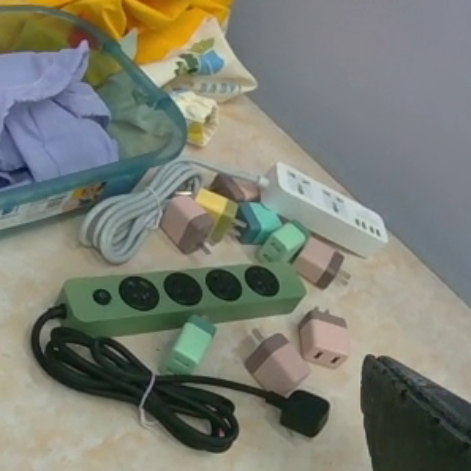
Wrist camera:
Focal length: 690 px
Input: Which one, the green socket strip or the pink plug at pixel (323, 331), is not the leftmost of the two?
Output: The pink plug.
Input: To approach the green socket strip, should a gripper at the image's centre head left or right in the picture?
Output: Left.
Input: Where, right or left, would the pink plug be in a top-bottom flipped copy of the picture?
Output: Right.
